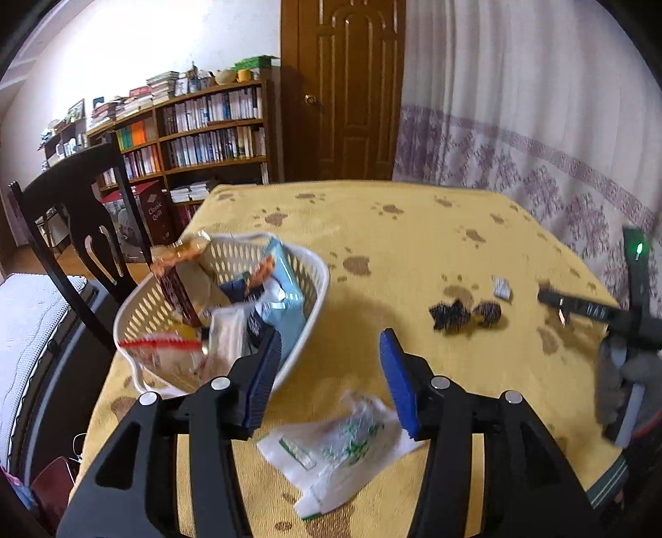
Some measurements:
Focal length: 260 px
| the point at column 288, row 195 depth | 50.3 centimeters |
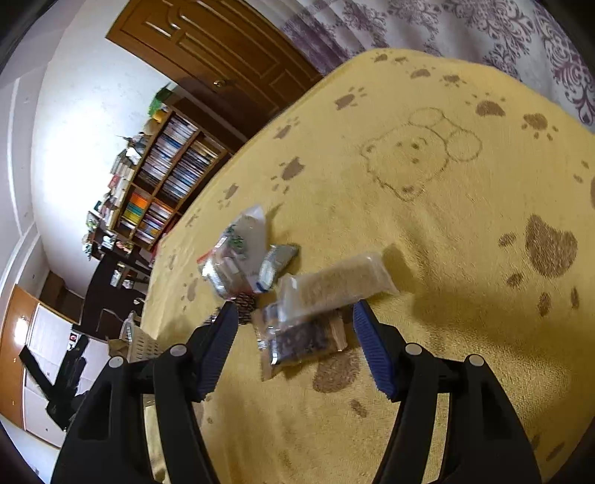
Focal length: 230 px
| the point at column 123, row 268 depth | 246.3 centimeters |
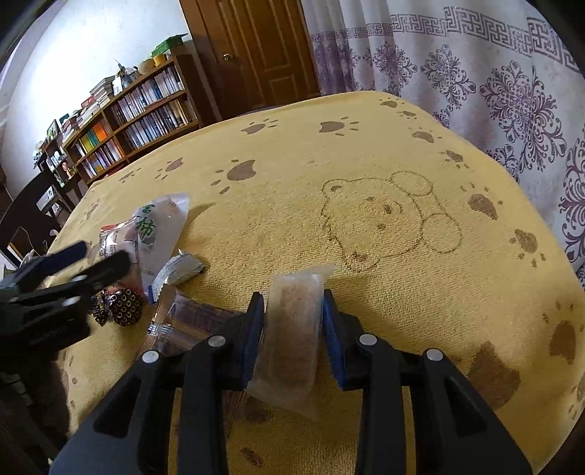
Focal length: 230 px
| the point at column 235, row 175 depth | 24.6 centimeters |
